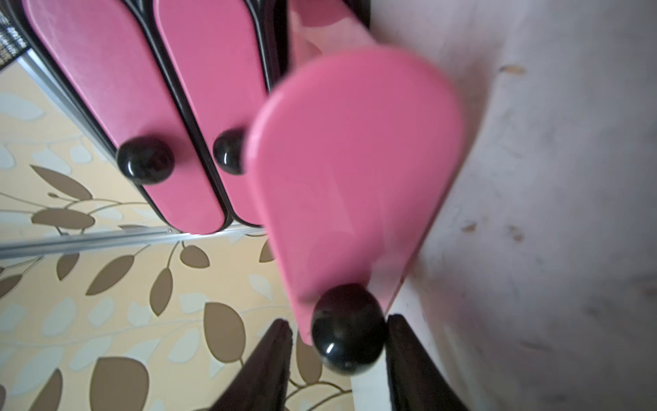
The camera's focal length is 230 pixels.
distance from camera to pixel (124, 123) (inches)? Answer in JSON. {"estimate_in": 5.3}
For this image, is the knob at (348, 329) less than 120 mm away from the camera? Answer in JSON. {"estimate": true}
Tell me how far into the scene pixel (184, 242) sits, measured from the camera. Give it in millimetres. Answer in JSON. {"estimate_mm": 671}
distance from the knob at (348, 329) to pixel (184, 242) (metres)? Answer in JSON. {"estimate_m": 0.742}
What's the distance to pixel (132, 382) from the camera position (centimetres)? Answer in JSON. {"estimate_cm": 47.7}
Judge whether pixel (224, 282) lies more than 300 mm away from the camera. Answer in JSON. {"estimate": true}
